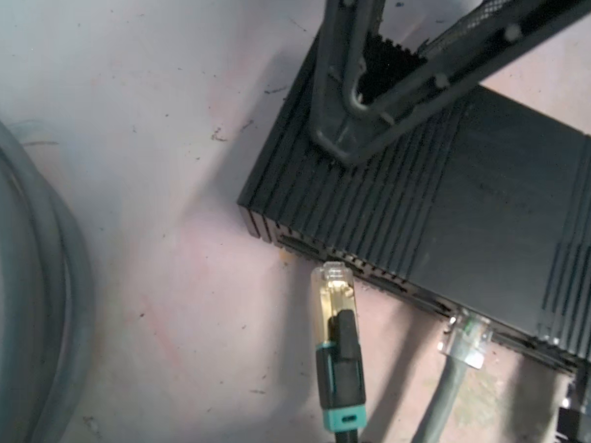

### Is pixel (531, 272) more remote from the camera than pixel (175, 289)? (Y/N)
N.

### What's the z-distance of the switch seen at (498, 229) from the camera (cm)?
9.8 cm.

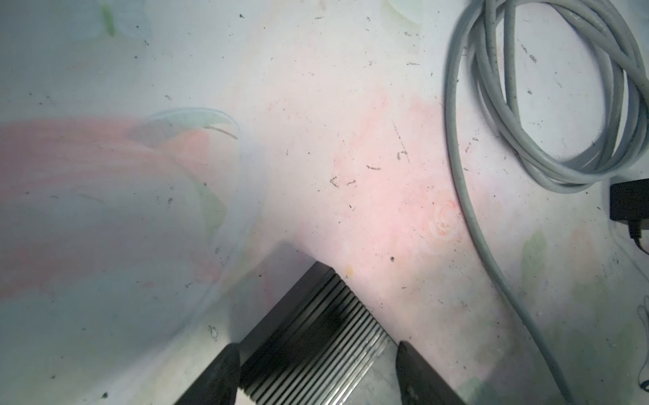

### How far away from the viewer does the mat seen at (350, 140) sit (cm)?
15.3 cm.

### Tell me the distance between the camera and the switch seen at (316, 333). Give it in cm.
11.1 cm.

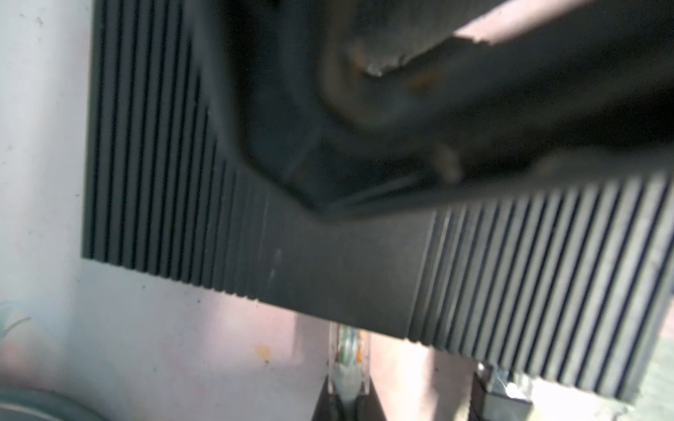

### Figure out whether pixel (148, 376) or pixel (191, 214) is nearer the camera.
Pixel (191, 214).

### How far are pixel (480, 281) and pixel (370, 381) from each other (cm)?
4.7 cm.

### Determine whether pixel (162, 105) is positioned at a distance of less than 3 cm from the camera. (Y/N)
N.

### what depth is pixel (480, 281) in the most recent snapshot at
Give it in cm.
6.0 cm.

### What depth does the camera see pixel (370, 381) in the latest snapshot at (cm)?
8.2 cm.

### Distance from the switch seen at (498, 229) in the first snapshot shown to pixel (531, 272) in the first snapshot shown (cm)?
1.6 cm.

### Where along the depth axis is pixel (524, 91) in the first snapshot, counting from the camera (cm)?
14.0 cm.

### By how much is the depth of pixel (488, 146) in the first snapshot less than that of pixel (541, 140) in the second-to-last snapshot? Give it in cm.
9.8 cm.

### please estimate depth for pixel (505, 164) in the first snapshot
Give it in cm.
10.5 cm.

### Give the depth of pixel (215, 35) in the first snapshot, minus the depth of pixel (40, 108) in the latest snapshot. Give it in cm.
5.6 cm.

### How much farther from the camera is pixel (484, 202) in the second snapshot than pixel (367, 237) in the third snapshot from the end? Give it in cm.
8.2 cm.

